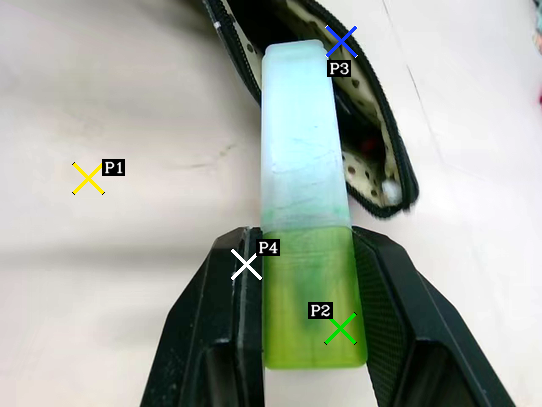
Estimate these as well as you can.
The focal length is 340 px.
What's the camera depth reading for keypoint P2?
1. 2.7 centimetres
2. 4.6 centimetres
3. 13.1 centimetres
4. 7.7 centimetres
4

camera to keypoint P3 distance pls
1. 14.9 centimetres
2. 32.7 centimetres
1

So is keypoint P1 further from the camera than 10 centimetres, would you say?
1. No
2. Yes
2

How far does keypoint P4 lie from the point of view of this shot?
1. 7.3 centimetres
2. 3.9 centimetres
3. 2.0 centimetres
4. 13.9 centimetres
1

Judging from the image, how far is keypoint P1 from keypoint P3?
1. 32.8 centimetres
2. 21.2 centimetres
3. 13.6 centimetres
3

